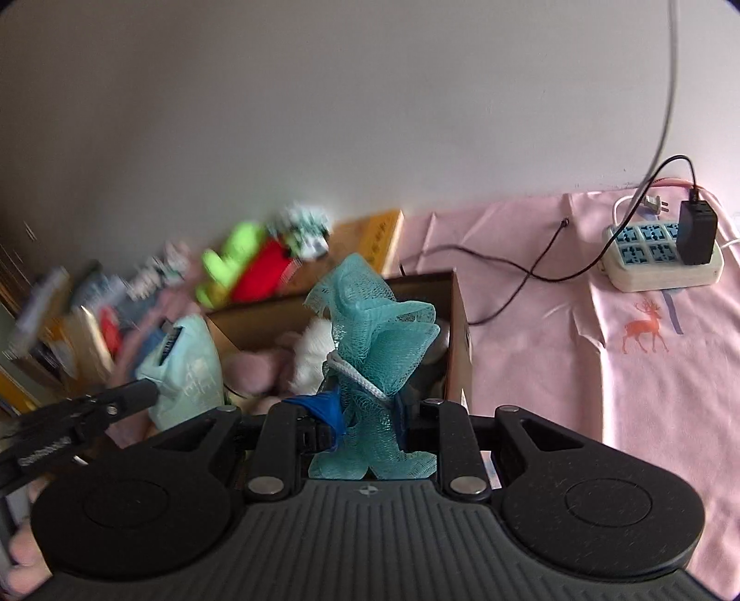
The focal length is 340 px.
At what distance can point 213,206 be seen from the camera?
2.258 feet

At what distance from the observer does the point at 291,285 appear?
1.889 ft

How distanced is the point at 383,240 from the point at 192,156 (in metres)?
0.436

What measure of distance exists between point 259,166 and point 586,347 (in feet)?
1.963

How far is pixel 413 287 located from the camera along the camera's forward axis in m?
0.324

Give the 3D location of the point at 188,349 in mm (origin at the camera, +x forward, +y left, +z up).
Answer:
(197, 117, -31)

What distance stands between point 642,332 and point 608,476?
0.330 meters

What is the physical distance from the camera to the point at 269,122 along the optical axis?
52.0cm

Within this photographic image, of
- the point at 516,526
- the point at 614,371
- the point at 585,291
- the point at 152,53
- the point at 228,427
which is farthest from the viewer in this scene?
the point at 152,53

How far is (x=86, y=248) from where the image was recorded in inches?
36.82

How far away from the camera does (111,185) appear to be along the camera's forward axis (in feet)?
2.281

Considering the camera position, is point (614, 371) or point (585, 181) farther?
point (585, 181)

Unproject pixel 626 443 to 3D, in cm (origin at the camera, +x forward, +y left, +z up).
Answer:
(22.0, -22.3, -12.4)

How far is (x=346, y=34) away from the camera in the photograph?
1.275 ft

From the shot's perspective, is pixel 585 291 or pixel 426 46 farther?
pixel 426 46

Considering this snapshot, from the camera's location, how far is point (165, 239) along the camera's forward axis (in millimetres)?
802

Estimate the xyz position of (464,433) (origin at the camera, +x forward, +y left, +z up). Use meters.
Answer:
(0.075, -0.022, -0.031)

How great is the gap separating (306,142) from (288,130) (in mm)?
39

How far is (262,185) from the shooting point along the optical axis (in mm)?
622

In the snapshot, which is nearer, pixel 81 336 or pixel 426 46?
pixel 426 46

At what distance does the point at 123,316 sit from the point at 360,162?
0.719 metres

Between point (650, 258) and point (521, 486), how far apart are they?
38.8 centimetres

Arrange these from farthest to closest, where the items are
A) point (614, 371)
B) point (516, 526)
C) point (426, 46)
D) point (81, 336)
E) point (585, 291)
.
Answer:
point (81, 336)
point (426, 46)
point (585, 291)
point (614, 371)
point (516, 526)
